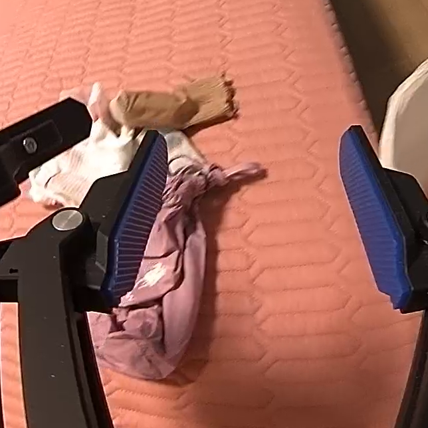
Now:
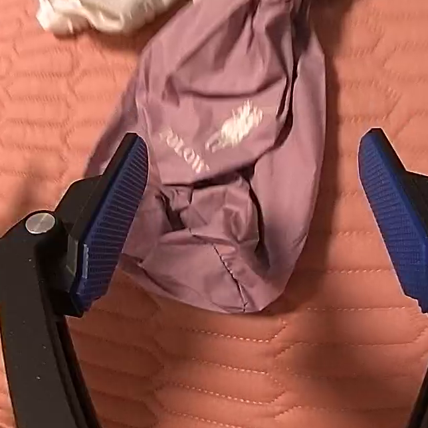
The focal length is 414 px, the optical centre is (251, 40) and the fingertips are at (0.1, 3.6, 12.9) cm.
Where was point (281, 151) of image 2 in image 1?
[177, 291]
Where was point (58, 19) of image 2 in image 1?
[43, 198]
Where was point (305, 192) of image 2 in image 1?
[189, 315]
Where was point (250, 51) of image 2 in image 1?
[159, 229]
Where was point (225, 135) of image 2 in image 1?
[146, 280]
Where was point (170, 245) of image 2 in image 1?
[112, 339]
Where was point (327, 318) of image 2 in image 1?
[212, 387]
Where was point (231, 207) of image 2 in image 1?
[148, 320]
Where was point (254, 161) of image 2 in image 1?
[162, 296]
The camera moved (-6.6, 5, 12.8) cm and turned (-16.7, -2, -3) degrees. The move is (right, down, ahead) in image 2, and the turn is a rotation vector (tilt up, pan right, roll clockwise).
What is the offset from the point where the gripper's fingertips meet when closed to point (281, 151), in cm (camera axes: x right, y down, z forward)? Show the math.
Same point in image 1: (177, 291)
Lens distortion: too large to triangulate
Depth by eye ≈ 17.9 cm
Right of the camera = (x - centre x) × depth / focal length = (281 - 251) × 17.9 / 414 = 1.3 cm
Down from the camera = (y - centre y) × depth / focal length = (151 - 40) × 17.9 / 414 = 4.8 cm
From the fingertips = (right, down, depth) - fingertips = (1.3, 4.8, 17.9) - (0.1, 3.6, 12.9) = (1.2, 1.2, 5.0) cm
Is that point where the fingertips would close? no
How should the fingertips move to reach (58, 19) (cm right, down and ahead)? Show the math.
Same point in image 1: (43, 198)
Lens distortion: too large to triangulate
Depth by eye ≈ 26.1 cm
Right of the camera ≈ -13.3 cm
Down from the camera ≈ -1.5 cm
From the fingertips = (right, down, depth) - fingertips = (-13.3, -1.5, 26.1) - (0.1, 3.6, 12.9) = (-13.4, -5.1, 13.2) cm
Is that point where the fingertips would close? no
